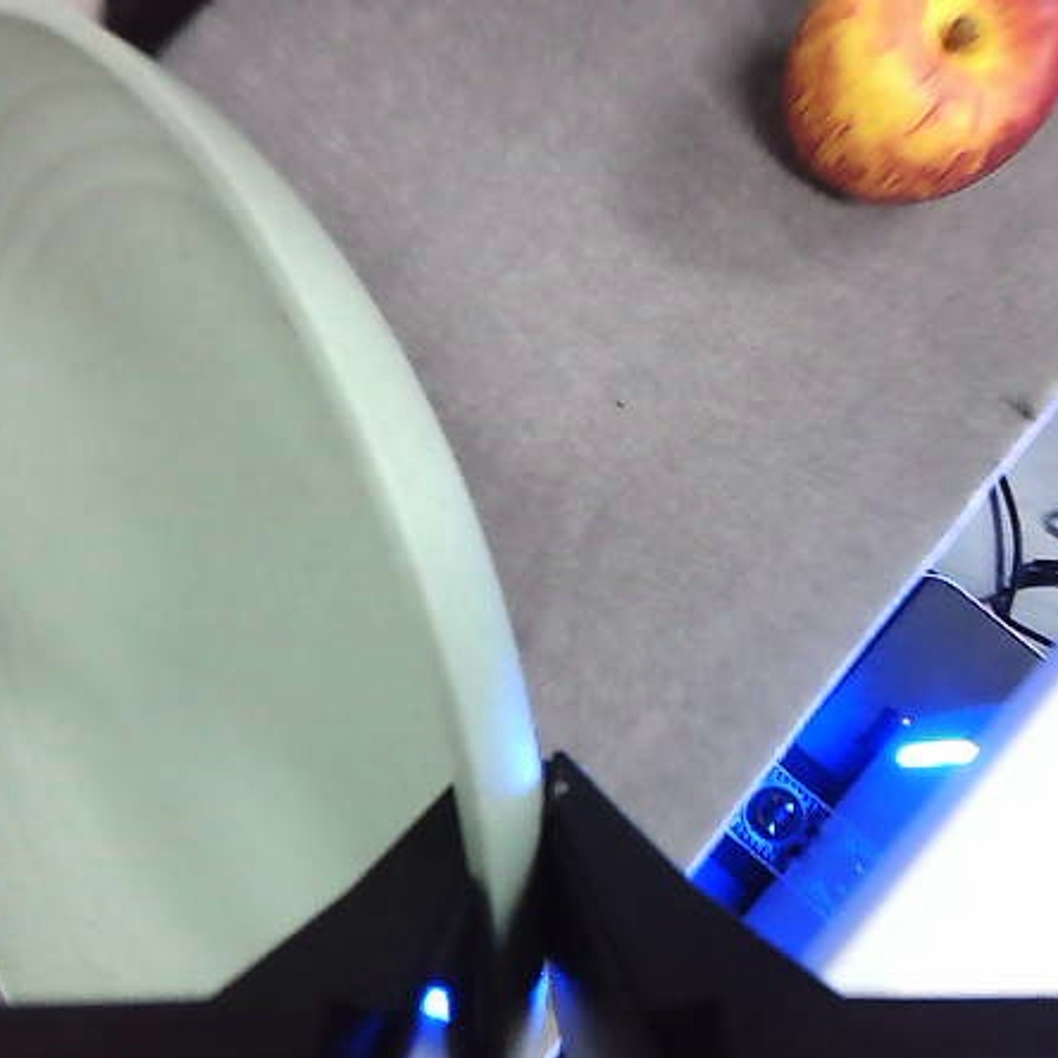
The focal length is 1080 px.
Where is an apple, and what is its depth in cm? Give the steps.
Location: (913, 96)
Edge pixels: (785, 101), (1056, 101)
Span in pixels = 1056 - 785 = 271 px
True span: about 7.3 cm
Distance = focal length * true span / span in pixels = 1080 * 7.3 / 271 = 29.1 cm
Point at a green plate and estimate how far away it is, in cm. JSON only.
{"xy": [187, 613], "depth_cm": 18.3}
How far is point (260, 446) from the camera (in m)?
0.15
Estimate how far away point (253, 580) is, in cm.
16.5
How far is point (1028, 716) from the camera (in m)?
0.32
